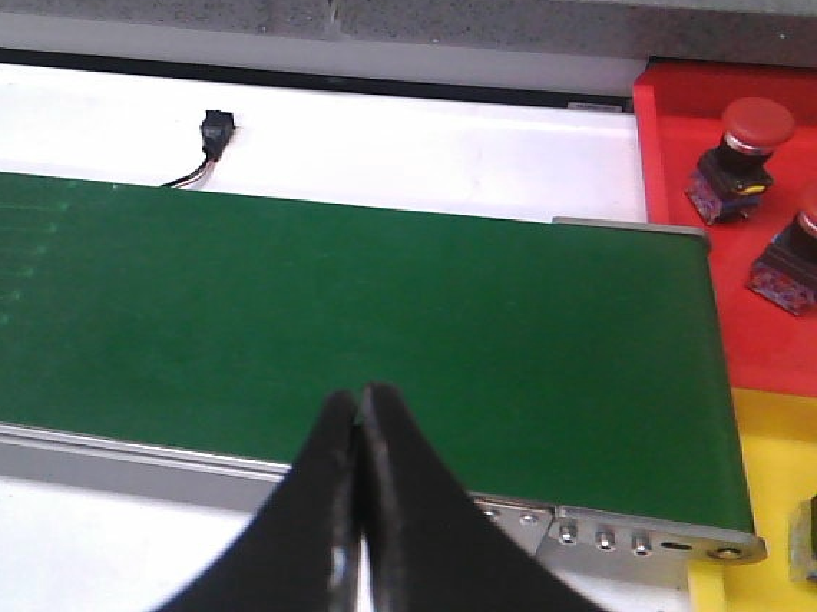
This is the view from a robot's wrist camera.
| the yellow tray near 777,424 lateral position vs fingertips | right 20.8cm |
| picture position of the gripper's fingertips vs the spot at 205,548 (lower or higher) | higher |
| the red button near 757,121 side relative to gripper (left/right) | right |
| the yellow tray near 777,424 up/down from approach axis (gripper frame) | down 13.6cm |
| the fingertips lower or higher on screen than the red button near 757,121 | lower |
